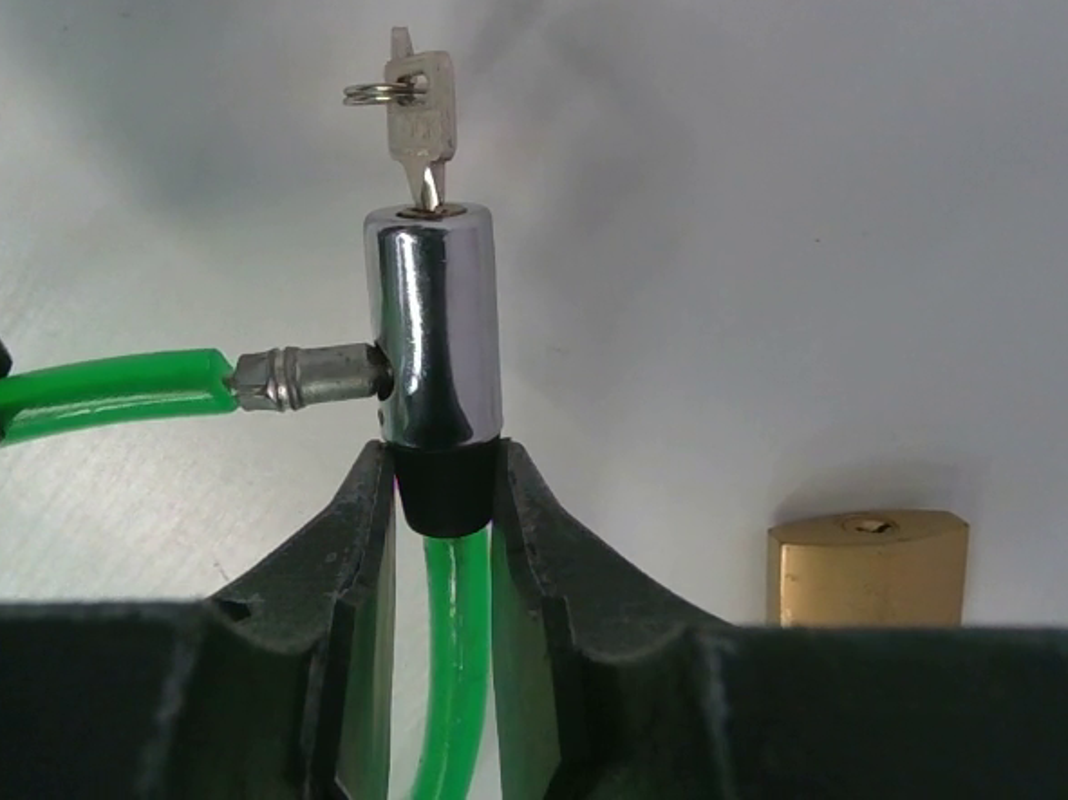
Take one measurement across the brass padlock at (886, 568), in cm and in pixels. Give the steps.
Real size ~ 4.8 cm
Edge pixels: (770, 568), (964, 568)
Size in pixels = 964 - 770 = 194 px
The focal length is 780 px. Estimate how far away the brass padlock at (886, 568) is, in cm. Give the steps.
Depth = focal length * real size / size in pixels = 780 * 4.8 / 194 = 19.3 cm
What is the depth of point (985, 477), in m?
0.203
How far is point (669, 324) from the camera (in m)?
0.191
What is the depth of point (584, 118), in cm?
17.9
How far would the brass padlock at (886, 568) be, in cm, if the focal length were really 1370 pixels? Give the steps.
Depth = focal length * real size / size in pixels = 1370 * 4.8 / 194 = 33.9 cm
